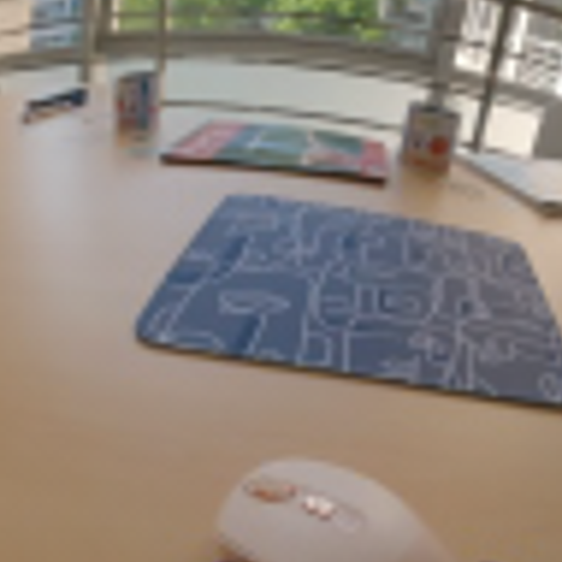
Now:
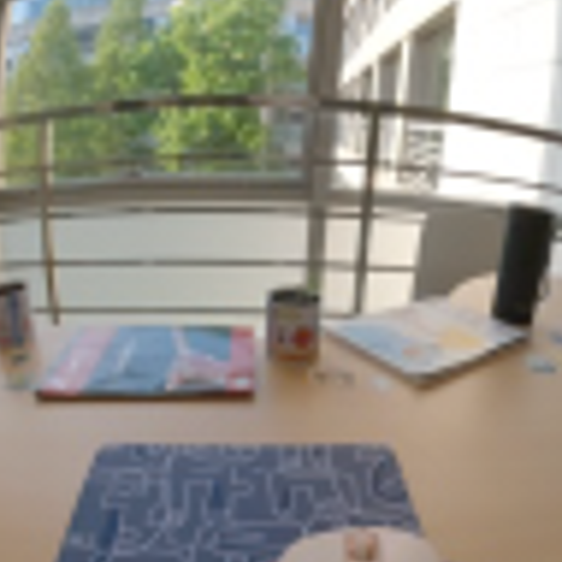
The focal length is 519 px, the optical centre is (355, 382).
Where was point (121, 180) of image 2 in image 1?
[242, 32]
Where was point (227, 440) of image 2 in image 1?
[359, 209]
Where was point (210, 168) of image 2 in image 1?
[332, 33]
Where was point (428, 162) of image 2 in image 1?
[552, 64]
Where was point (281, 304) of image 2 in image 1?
[421, 113]
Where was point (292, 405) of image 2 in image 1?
[424, 198]
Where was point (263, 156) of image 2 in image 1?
[390, 26]
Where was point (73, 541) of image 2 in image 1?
[192, 256]
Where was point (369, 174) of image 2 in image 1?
[494, 61]
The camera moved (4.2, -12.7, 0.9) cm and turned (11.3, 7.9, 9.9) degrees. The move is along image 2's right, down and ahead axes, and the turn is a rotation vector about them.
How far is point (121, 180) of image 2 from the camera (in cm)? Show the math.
In image 1: (242, 32)
Lens distortion: too large to triangulate
Depth by eye ≈ 182.5 cm
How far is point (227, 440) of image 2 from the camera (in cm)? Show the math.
In image 1: (359, 209)
Lens distortion: too large to triangulate
Depth by eye ≈ 52.0 cm
